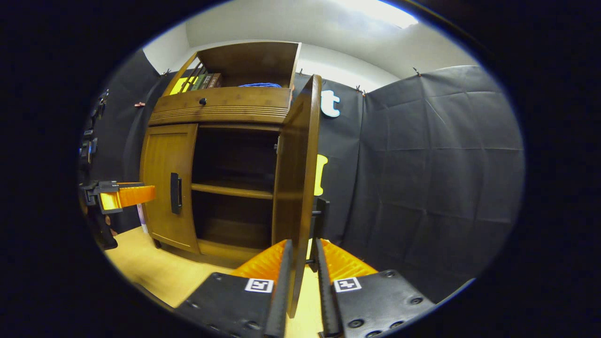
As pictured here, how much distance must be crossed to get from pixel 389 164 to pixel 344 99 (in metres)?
0.93

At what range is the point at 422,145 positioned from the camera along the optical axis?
0.80 metres

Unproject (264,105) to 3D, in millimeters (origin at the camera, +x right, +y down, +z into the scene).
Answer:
(-122, -251, 448)

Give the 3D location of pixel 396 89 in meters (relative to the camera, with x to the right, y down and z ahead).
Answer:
(0.904, -0.897, 1.032)

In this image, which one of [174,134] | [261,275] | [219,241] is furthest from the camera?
[219,241]

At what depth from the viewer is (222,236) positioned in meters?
0.64

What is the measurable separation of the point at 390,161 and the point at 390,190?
25.9 centimetres

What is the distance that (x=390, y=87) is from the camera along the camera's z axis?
1097mm

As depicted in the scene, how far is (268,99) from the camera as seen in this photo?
1.478 ft

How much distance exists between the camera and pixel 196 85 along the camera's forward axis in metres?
0.66

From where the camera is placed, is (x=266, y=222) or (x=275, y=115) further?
(x=266, y=222)

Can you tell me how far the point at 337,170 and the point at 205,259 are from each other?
47.67 inches

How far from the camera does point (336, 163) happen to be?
1314mm

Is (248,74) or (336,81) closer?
(248,74)

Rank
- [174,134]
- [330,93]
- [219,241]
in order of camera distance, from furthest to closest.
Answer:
[330,93]
[219,241]
[174,134]

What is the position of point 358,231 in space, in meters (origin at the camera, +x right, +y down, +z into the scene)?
(0.504, 0.593, 1.182)

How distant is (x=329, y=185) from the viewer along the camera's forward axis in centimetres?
128.1

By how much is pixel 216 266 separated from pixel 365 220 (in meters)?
1.15

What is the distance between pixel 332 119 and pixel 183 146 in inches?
49.93

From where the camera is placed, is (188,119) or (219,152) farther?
(219,152)

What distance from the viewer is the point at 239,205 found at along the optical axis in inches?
34.85

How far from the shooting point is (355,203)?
131.6 cm

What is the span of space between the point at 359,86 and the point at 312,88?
189.4 centimetres
